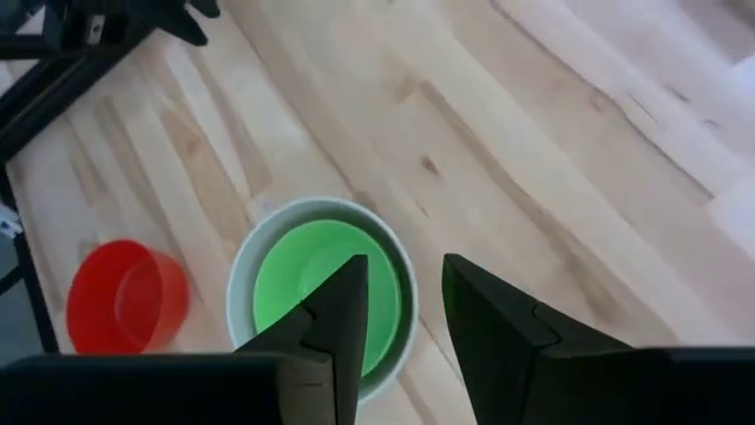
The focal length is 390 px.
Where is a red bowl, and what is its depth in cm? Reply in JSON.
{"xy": [126, 307], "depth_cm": 40.8}
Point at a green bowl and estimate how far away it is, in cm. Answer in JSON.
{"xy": [313, 249], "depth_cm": 33.0}
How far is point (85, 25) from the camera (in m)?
0.273
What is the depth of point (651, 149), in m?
0.296
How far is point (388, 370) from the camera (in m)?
0.255
